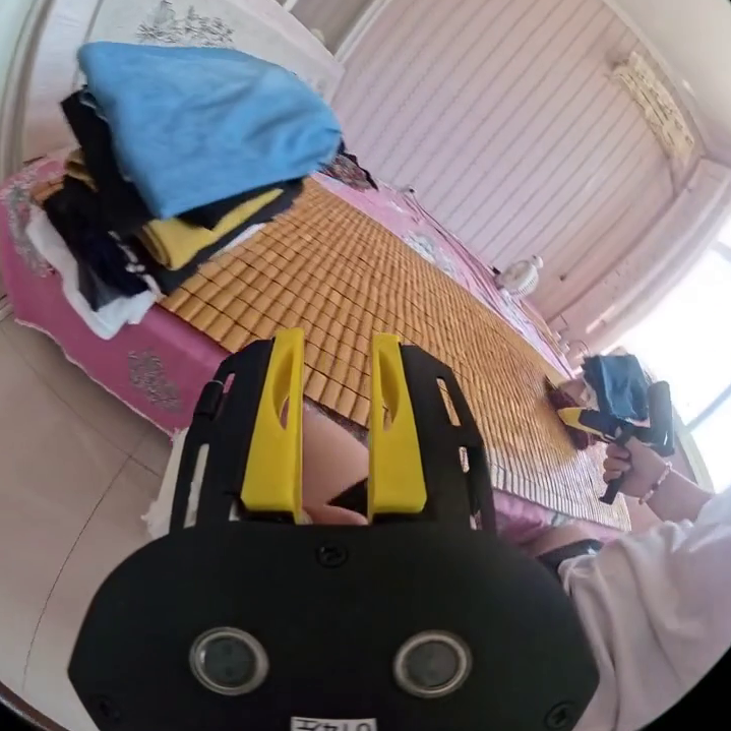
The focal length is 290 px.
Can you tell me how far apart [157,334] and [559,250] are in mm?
2844

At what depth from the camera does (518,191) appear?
1859mm

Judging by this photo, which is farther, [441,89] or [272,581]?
[441,89]

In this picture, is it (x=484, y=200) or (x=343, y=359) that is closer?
(x=343, y=359)

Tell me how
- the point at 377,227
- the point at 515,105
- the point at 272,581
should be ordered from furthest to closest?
the point at 515,105 > the point at 377,227 > the point at 272,581

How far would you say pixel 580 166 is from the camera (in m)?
1.574

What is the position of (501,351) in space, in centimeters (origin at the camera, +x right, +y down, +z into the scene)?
(49.5, -4.2, 97.9)

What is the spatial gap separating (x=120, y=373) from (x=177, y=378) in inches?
7.08

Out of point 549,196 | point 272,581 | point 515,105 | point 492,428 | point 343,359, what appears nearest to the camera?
point 272,581

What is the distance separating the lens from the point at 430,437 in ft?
0.263

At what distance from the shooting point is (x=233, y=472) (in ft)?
0.219

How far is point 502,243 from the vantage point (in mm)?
2175

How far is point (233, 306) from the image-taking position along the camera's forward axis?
38.2 cm

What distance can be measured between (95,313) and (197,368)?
0.164 metres

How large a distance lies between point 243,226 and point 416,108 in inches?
85.54

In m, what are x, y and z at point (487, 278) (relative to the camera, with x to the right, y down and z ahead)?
(0.781, -0.533, 1.671)

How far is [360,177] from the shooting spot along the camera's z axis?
1.272m

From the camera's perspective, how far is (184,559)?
1.73 inches

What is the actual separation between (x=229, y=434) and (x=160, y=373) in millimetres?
427

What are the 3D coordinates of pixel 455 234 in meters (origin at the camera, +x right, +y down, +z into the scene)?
(0.787, -1.088, 2.202)

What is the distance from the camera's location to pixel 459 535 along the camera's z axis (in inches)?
2.16

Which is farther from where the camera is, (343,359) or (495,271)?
(495,271)

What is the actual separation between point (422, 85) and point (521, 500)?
249.2cm
